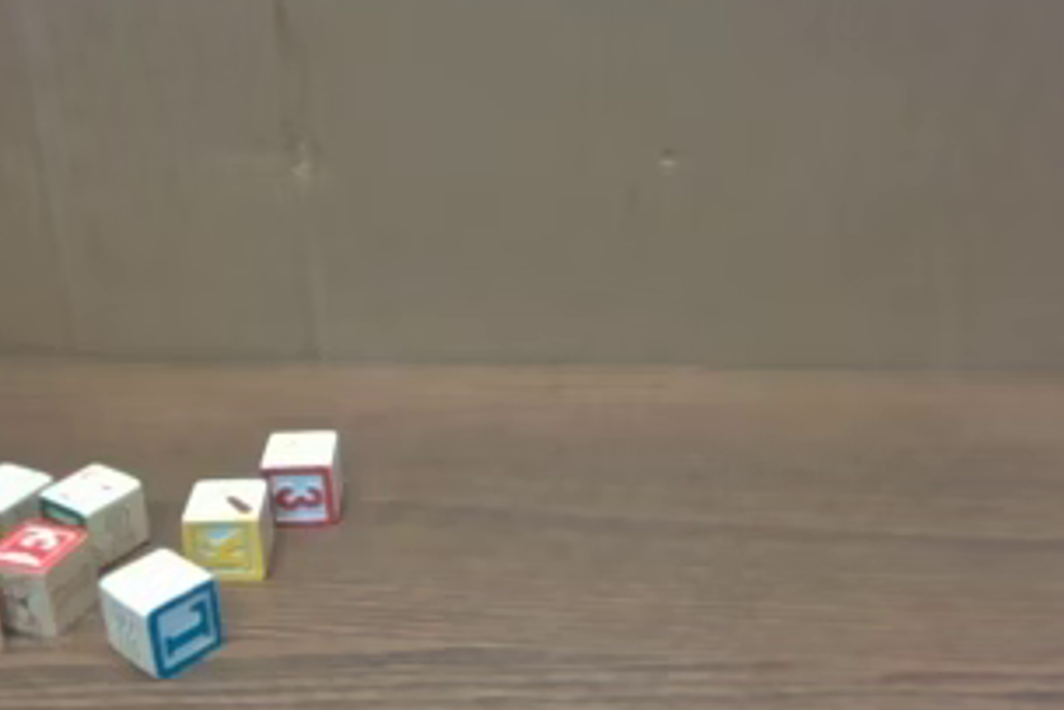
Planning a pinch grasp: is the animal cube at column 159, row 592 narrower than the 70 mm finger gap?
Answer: Yes
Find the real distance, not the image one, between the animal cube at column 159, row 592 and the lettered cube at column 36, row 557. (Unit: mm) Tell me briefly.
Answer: 60 mm or so.
